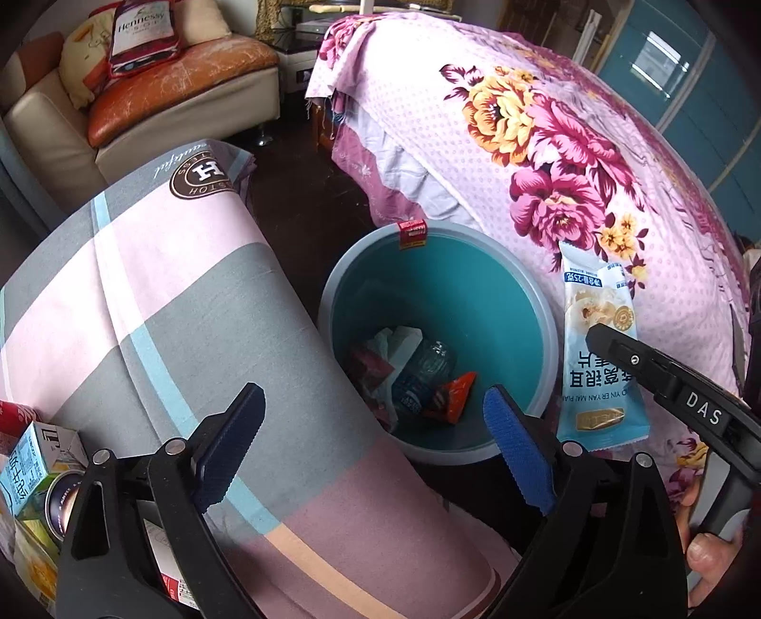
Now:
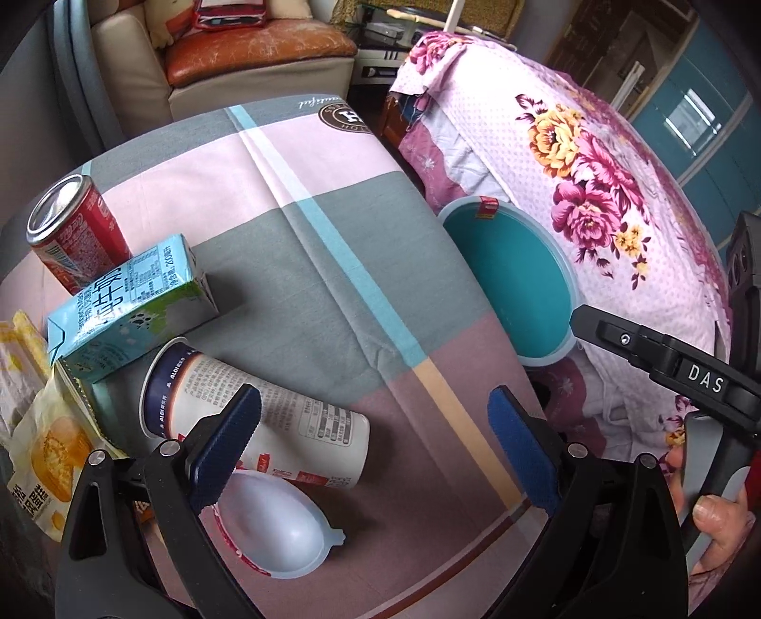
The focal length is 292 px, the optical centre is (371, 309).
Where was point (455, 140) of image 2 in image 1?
[382, 139]
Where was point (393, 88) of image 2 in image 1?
[308, 94]
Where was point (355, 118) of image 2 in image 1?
[209, 172]
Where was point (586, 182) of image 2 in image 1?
[551, 165]
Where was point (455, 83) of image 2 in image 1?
[368, 72]
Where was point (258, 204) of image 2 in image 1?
[102, 341]
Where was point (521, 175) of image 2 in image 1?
[466, 169]
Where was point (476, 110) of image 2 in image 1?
[397, 98]
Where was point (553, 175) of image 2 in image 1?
[505, 163]
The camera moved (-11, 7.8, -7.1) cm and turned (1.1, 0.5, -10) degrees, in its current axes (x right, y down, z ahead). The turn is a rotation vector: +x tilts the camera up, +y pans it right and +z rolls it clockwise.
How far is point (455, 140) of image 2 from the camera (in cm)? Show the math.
Same point in image 1: (382, 139)
Lens distortion: too large to triangulate
Estimated depth ~ 51.6 cm
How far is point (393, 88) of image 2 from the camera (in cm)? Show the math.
Same point in image 1: (308, 94)
Lens distortion: too large to triangulate
Estimated depth ~ 55.7 cm
